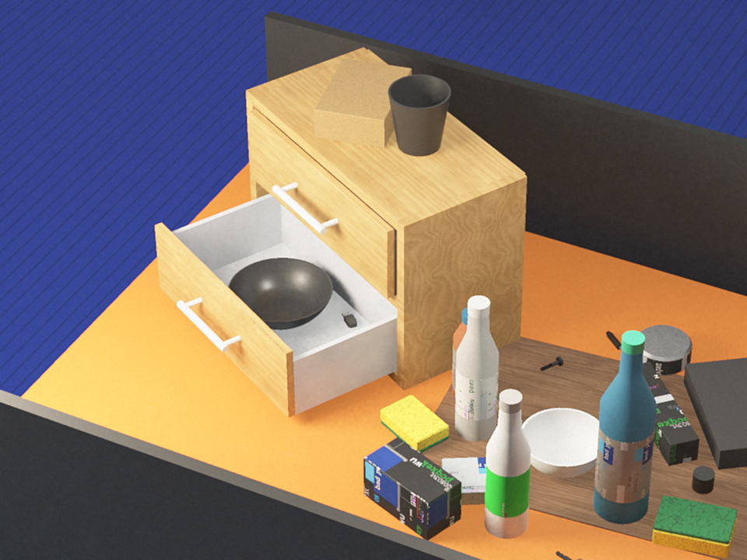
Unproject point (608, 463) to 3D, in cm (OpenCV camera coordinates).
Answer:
(31.8, 25.0, 327.2)

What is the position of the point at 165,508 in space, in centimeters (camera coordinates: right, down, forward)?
(-26.7, 29.3, 309.4)

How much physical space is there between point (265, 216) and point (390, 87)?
38.1 cm

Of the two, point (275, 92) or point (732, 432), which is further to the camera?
point (275, 92)

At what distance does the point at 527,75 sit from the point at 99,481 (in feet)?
9.968

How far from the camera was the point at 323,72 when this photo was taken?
3690 millimetres

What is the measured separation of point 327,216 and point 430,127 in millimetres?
208

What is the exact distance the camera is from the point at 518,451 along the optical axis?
3.222 m

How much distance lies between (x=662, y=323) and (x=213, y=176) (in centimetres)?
213.8

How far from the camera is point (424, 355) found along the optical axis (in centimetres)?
354.2

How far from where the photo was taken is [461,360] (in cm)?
339.2

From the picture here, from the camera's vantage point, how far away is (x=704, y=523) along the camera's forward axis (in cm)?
328.1

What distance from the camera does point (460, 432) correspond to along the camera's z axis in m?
3.471

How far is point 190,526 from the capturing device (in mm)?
3091

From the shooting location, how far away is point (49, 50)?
6076 millimetres

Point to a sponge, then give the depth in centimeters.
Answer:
(414, 424), 345.8 centimeters

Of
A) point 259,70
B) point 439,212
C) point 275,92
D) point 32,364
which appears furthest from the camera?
point 259,70

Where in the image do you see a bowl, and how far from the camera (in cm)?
(562, 442), 345.3 cm

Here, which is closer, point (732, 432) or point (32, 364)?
point (732, 432)
